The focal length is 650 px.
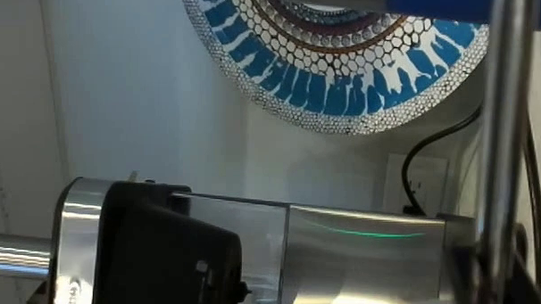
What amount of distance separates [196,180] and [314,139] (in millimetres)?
185

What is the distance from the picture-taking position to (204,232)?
53.8 cm

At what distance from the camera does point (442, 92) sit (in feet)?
2.135

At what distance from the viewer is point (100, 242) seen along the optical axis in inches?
19.38

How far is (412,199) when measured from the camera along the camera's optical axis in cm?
82.7

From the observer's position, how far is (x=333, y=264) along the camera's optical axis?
62.9 centimetres

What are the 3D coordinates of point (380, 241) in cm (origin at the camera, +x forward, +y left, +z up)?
(62.6, -10.7, -8.7)

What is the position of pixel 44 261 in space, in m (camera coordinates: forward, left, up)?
(0.501, 0.164, -0.082)

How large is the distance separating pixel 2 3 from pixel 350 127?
0.408 metres

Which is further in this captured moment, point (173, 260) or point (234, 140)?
point (234, 140)

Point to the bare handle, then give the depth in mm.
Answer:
(511, 69), 127 mm

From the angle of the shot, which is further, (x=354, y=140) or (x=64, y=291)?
(x=354, y=140)

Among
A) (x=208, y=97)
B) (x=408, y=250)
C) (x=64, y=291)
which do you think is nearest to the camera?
(x=64, y=291)

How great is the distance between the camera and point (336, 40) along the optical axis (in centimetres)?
72.2

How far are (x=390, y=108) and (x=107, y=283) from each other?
0.344m

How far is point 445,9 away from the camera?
30.2 cm

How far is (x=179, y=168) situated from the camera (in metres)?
0.959

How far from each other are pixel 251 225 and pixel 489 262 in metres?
0.510
